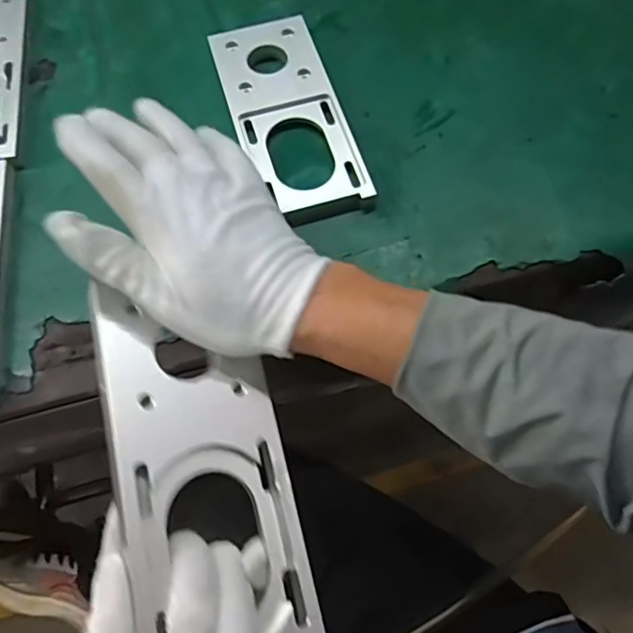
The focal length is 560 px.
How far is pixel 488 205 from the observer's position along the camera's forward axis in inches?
16.58

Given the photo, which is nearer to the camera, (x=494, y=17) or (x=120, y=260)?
(x=120, y=260)

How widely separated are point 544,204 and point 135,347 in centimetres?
31.0

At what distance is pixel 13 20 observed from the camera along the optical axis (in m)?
0.474

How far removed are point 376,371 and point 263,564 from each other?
0.112 meters

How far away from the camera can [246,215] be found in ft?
1.023

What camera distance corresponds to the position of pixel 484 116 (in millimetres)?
449

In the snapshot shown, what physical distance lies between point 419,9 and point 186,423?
1.353 feet

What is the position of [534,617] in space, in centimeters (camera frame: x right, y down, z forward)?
(17.4, 23.8, 45.5)

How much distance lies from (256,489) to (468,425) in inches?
4.60

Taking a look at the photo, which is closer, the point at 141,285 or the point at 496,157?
the point at 141,285

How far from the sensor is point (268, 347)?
0.962 ft

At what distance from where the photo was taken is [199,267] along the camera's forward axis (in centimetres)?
28.4

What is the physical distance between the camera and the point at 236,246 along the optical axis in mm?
295

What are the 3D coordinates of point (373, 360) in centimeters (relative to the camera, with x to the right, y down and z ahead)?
(3.0, 2.3, 29.3)

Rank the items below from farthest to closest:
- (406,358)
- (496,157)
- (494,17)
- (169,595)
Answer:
(494,17) → (496,157) → (406,358) → (169,595)

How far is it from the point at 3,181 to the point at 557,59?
46.2cm

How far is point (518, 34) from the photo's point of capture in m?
0.476

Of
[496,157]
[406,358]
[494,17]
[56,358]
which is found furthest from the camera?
[494,17]

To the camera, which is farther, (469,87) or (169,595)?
(469,87)

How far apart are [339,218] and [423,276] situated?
0.075 metres

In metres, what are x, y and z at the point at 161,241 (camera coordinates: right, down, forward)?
(-0.080, -0.039, 0.287)

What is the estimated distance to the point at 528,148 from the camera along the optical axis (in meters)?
0.439
